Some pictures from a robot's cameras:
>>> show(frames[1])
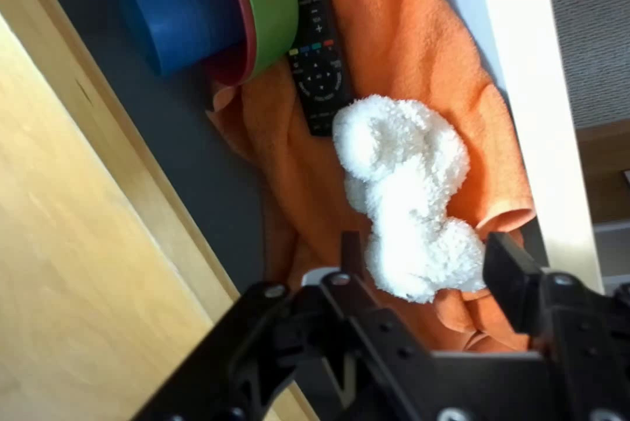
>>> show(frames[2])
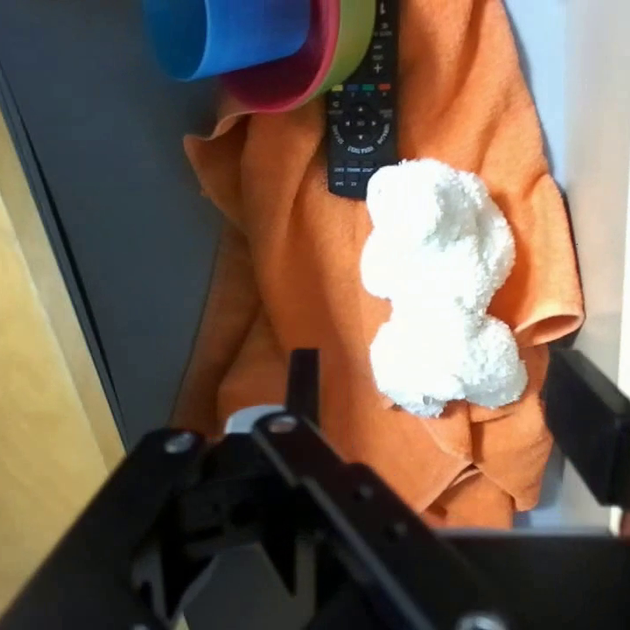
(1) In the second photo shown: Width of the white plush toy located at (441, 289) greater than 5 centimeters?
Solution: Yes.
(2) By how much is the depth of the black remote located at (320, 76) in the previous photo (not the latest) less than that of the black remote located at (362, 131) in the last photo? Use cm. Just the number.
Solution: 5.9
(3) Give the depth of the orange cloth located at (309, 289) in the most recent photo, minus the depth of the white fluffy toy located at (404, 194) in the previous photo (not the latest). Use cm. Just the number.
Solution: 13.6
